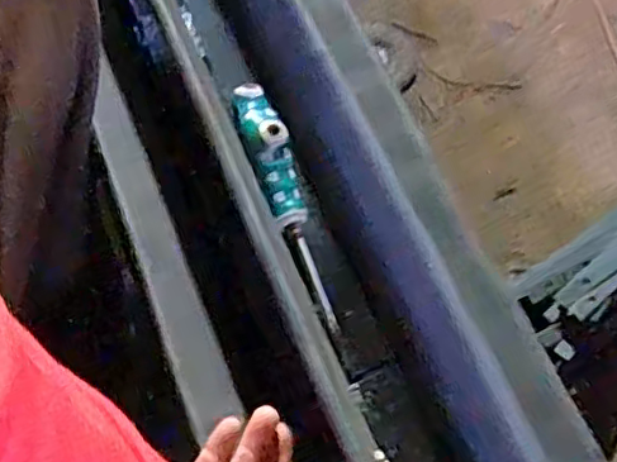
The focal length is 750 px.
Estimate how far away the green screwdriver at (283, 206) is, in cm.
47.6
